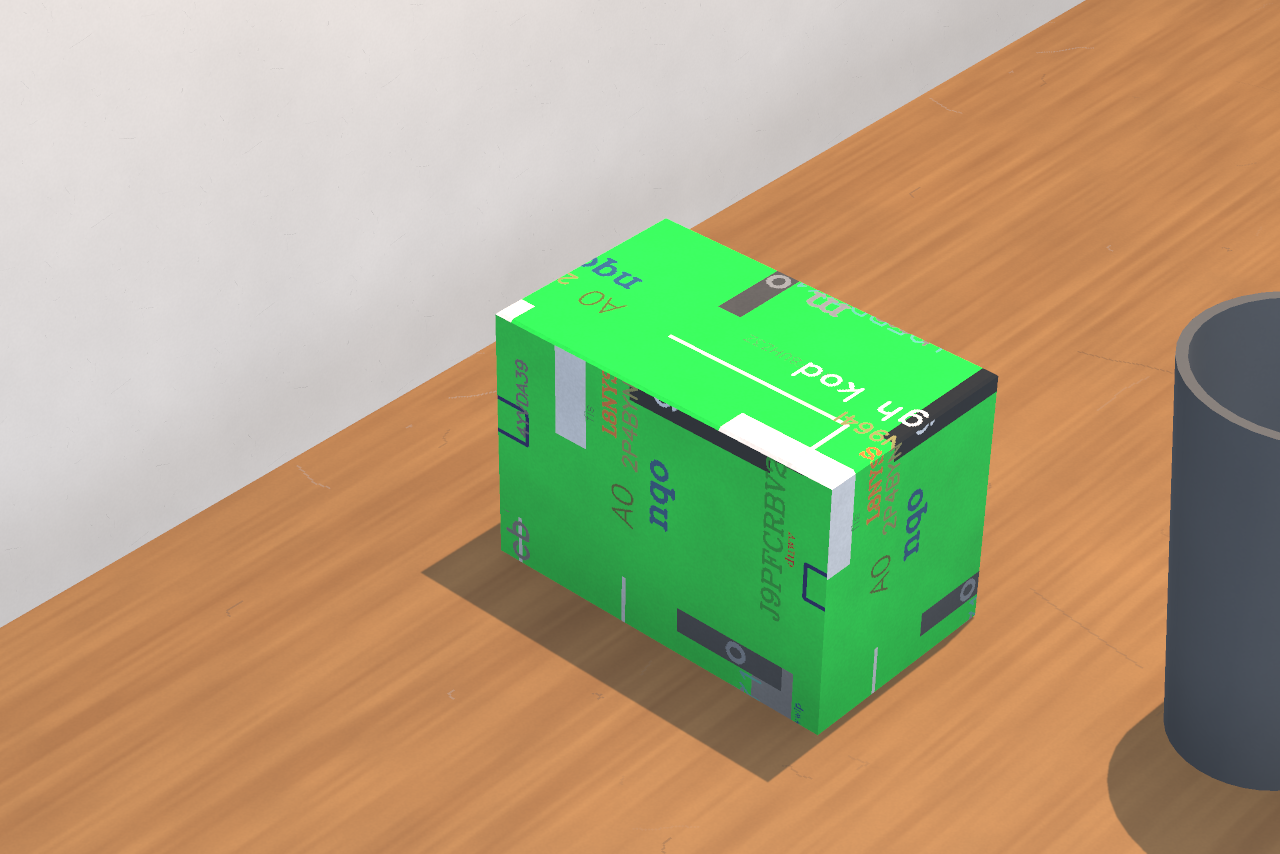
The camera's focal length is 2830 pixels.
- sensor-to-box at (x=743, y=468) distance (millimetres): 705
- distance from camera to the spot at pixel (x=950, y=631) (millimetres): 764
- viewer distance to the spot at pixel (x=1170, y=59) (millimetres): 1040
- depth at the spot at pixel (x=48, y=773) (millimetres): 717
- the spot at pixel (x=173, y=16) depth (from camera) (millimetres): 769
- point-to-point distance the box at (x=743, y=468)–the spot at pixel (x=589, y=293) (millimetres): 79
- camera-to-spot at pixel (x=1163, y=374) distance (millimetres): 870
